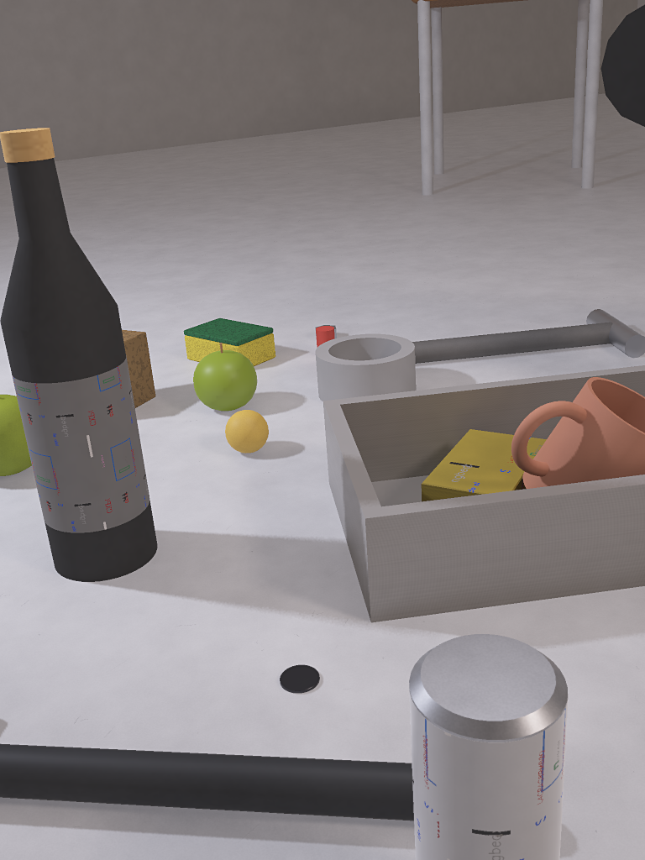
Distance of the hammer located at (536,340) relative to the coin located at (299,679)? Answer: 60.5 centimetres
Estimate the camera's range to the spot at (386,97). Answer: 456.2 centimetres
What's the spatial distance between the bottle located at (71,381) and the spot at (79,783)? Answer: 25.0 centimetres
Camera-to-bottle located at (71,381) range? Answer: 56.0 centimetres
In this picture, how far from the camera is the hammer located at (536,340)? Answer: 99.2 centimetres
